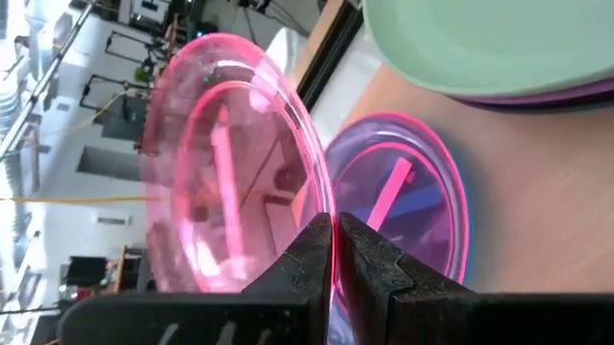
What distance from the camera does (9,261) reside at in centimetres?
408.3

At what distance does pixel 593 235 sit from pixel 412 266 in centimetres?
10.2

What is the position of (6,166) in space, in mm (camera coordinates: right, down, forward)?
(-3861, -76, 4098)

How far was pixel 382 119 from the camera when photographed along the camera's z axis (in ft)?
0.68

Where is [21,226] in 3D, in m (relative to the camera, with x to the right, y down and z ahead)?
(-3.779, 0.712, 4.209)

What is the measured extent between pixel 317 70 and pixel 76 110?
4912 mm

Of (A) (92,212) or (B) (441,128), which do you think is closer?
(B) (441,128)

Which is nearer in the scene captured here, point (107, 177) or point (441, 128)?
point (441, 128)

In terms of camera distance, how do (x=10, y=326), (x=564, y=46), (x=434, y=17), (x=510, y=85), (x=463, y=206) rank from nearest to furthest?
(x=510, y=85) < (x=564, y=46) < (x=463, y=206) < (x=434, y=17) < (x=10, y=326)

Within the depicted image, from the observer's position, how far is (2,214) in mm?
4110

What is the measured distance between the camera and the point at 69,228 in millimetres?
4460

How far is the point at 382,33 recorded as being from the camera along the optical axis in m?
0.17

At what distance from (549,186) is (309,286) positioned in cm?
12.9

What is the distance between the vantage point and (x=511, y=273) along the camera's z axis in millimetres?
143

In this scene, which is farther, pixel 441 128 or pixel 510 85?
pixel 441 128

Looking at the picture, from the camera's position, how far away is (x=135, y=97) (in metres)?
3.90

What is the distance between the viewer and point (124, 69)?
14.849ft

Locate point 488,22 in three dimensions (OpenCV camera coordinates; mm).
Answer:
(92, -76, 162)

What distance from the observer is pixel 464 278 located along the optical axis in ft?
0.53

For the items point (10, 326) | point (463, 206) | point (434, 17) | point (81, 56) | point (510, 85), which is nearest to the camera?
point (510, 85)

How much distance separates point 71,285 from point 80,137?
1980 millimetres

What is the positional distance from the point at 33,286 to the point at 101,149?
1976 millimetres

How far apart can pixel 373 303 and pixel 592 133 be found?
0.12 metres
